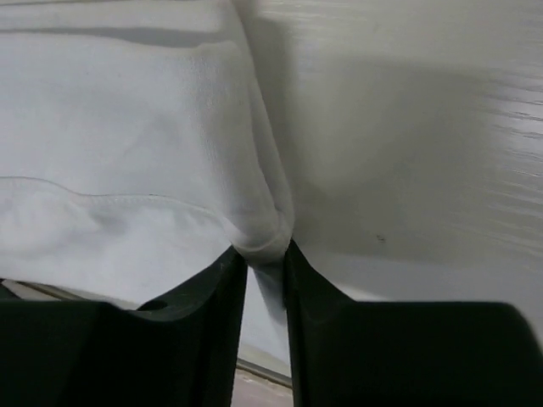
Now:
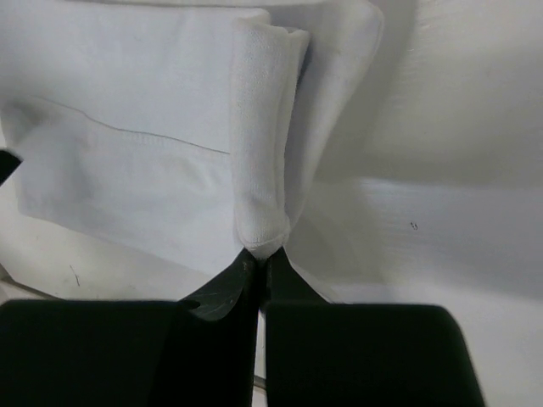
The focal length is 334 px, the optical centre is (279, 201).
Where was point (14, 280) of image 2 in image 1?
out of view
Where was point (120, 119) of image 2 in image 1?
out of view
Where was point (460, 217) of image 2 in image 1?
[445, 242]
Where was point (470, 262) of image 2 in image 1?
[436, 283]
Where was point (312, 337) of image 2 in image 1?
on the gripper
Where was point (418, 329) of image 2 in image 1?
on the gripper
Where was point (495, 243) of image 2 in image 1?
[472, 272]
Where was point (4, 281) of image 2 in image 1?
out of view
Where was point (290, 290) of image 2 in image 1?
on the gripper
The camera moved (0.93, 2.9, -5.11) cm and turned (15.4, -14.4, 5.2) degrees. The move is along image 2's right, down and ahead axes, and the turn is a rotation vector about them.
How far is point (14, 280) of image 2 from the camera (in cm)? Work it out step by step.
Same point in image 1: out of view, so can't triangulate
Depth ≈ 57.9 cm
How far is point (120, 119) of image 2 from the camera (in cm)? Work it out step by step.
Same point in image 1: out of view, so can't triangulate
Depth ≈ 20.9 cm
